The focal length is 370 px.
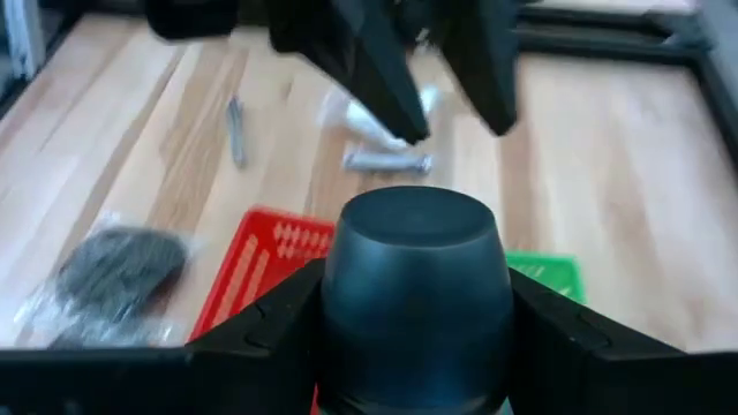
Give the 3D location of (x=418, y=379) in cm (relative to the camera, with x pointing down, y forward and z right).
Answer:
(3.2, 7.0, 0.9)

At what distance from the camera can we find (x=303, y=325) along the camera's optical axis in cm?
7.4

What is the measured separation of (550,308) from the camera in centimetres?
7.4

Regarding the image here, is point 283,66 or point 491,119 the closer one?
point 491,119

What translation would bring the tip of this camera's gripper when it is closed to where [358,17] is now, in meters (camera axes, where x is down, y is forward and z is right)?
(-0.075, 0.002, -0.014)

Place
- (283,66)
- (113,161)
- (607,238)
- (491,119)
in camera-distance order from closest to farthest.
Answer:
(491,119)
(607,238)
(113,161)
(283,66)

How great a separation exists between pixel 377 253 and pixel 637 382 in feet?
0.14

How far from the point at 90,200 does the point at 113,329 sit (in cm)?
13.1

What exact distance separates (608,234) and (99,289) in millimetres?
416

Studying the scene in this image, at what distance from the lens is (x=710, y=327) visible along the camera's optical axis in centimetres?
28.7

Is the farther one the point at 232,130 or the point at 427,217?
the point at 232,130

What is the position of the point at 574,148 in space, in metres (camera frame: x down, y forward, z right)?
(-0.060, 0.370, 0.204)

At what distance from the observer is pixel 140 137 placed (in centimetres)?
36.5

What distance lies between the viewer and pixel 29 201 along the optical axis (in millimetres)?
328

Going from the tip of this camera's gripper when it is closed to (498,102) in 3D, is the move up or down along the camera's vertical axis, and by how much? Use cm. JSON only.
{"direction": "up", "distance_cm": 5.2}

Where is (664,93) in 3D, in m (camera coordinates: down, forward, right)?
(-0.127, 0.409, 0.326)

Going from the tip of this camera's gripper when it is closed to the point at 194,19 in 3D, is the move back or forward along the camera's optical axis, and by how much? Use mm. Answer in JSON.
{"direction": "forward", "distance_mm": 43}

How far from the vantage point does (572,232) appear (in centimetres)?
32.5

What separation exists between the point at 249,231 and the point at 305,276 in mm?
186

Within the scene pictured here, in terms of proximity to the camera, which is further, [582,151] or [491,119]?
[582,151]

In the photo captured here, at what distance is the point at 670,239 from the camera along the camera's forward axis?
32.3cm

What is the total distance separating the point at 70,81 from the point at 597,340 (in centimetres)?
51.9

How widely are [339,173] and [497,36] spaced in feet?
0.80

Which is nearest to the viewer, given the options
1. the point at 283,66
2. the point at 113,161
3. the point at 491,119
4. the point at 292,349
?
the point at 292,349

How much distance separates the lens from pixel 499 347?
0.07 meters

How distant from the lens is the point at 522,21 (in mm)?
443

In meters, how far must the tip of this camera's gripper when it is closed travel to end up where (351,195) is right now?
0.23
